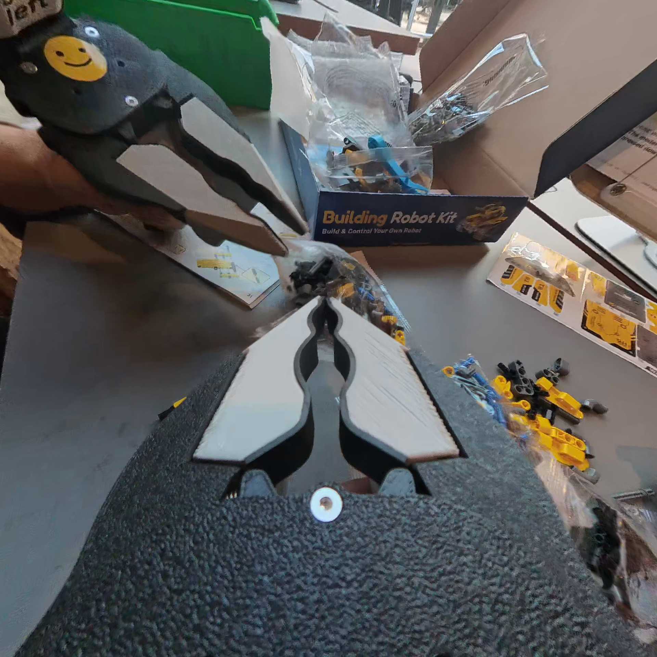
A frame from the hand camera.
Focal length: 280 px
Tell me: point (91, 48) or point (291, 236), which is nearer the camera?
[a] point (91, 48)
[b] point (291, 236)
a

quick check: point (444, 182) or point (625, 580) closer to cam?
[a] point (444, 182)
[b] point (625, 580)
b

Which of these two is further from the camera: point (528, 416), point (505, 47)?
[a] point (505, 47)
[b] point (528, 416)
a

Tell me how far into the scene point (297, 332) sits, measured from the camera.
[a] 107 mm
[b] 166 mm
a

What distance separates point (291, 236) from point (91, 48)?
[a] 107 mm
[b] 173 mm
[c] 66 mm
b

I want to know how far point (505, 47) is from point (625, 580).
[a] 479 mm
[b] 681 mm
a

